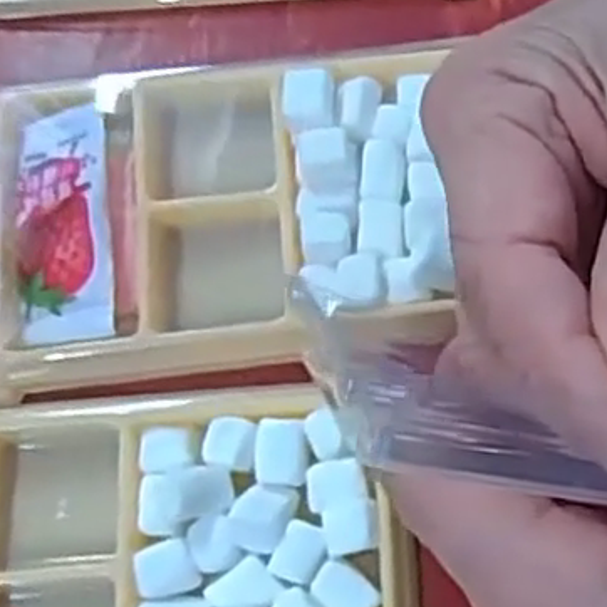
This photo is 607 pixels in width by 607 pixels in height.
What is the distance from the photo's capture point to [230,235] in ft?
0.885

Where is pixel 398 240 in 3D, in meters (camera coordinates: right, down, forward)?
(0.023, -0.015, 0.257)

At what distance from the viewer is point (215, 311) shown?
266 mm

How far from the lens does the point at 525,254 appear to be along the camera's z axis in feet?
0.520

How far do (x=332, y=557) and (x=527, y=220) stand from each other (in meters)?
0.107

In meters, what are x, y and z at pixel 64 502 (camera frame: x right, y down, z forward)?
(-0.053, 0.045, 0.258)

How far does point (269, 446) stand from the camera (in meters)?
0.246

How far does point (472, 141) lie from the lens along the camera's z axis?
171 millimetres

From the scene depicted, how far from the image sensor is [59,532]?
0.843 feet

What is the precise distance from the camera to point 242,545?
0.792 feet

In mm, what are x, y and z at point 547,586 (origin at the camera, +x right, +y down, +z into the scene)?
(36, 41, 156)

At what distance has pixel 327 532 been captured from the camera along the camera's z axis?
0.792 ft

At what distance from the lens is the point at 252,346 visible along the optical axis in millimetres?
255
